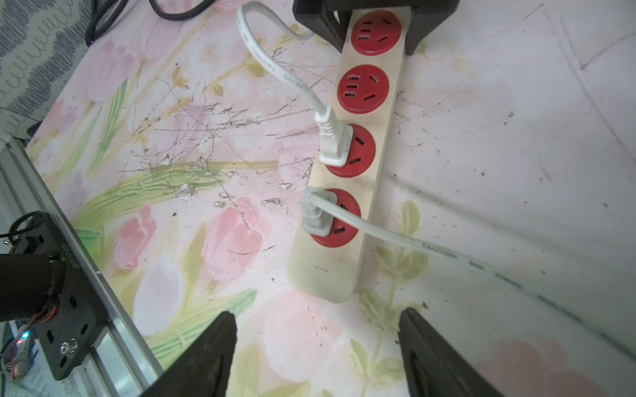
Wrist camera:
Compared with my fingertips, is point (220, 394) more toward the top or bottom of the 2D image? bottom
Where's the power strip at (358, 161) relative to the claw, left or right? right
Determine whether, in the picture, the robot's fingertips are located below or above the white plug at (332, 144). below
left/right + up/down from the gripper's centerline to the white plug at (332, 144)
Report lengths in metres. 0.010 right, 0.051 up
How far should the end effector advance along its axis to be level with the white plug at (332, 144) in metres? 0.079
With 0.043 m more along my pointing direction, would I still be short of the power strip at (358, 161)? yes
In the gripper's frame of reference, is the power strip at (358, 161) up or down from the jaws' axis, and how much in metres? 0.037 up
